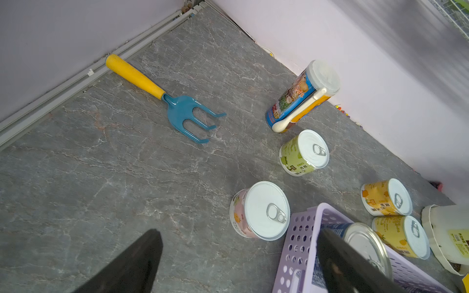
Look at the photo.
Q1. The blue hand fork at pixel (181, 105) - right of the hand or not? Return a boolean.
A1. False

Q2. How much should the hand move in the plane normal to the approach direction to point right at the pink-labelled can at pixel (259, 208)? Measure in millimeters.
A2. 33 millimeters right and 95 millimeters down

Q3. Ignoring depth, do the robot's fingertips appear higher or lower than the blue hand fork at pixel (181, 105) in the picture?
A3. Lower

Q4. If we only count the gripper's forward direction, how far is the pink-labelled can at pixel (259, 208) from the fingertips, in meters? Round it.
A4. 0.11 meters

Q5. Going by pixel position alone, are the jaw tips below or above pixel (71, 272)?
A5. Above

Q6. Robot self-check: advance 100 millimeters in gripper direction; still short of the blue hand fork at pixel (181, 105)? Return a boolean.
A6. True

